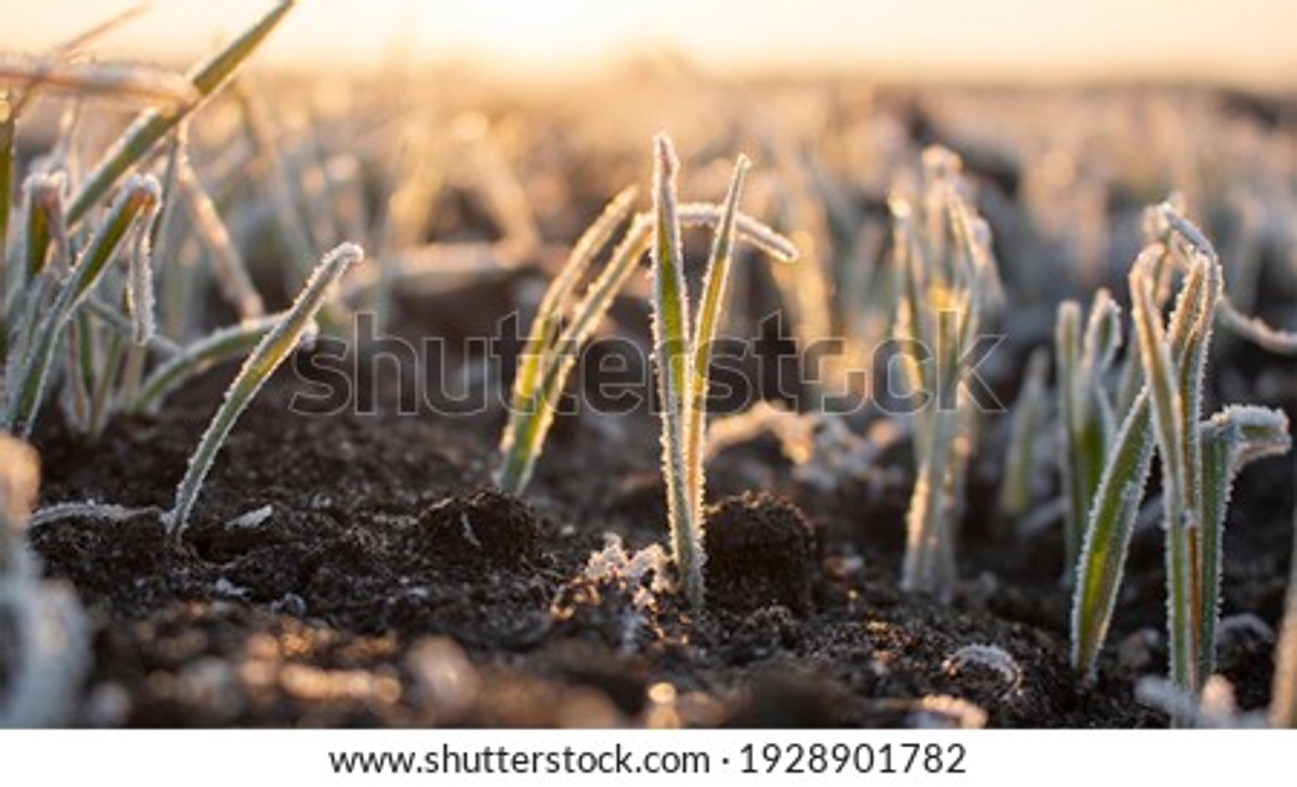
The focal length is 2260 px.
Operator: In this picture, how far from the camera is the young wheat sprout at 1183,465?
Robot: about 0.407 m
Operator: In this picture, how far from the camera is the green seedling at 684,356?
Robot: about 0.427 m
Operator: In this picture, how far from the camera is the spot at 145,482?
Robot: about 0.475 m
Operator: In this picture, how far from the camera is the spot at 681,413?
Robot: about 0.431 m
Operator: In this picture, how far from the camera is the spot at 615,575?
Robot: about 0.421 m
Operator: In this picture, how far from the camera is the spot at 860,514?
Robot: about 0.553 m
